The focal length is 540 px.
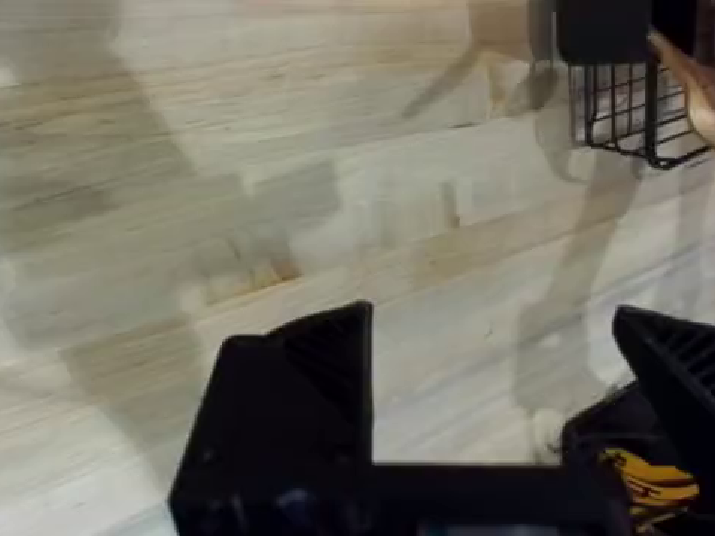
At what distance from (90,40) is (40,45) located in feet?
0.083

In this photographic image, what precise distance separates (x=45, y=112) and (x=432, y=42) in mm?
285

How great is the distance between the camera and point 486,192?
19.98 inches

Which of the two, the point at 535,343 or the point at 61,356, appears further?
the point at 535,343

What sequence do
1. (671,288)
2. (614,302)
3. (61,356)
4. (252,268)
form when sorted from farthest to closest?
(671,288) → (614,302) → (252,268) → (61,356)

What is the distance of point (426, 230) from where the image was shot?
0.480m

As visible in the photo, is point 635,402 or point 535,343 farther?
point 635,402

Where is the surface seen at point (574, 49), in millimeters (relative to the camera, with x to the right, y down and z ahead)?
(183, -184, 453)

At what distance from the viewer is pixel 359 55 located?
40.7 centimetres

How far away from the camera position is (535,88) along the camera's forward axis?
1.670 ft

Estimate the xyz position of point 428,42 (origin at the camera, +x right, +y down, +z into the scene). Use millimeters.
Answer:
(57, -181, 436)

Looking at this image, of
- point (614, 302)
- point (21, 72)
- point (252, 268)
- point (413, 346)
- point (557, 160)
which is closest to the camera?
point (21, 72)

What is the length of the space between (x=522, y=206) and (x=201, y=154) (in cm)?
32.0

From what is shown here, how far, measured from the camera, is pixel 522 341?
58.8 cm

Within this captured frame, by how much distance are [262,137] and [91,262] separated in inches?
5.47

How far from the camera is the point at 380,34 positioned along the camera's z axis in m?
0.412

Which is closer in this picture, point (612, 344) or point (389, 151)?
point (389, 151)

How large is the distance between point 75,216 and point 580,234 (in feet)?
1.624

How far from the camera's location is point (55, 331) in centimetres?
34.2

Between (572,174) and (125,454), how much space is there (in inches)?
19.20

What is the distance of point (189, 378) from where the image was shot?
39.6 cm

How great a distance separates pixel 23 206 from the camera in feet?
1.045

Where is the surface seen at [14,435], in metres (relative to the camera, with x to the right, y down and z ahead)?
(-0.214, 0.105, 0.343)
